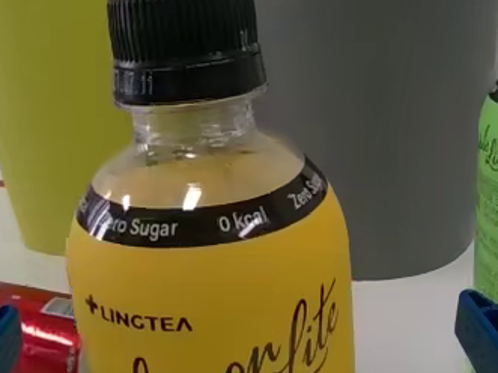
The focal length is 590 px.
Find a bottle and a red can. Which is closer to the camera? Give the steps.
Bottle: at (212, 310), depth ≈ 10.5 cm
Red can: at (53, 357), depth ≈ 28.6 cm
Comparison: 10.5 < 28.6
Closer: bottle
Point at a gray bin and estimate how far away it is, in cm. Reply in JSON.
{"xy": [385, 59], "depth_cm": 34.1}
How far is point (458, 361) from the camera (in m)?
0.310
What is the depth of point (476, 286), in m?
0.212
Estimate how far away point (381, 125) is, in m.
0.356
